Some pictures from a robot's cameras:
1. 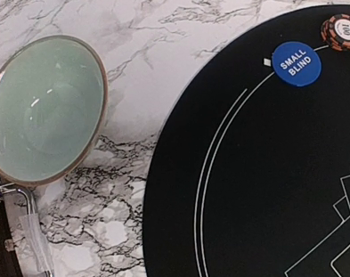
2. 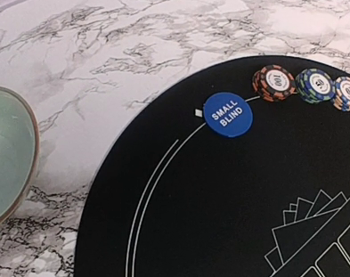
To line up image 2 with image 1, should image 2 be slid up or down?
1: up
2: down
1
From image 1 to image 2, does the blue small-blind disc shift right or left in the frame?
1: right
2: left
2
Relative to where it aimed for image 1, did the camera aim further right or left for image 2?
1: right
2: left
1
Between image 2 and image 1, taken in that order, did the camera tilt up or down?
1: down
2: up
1
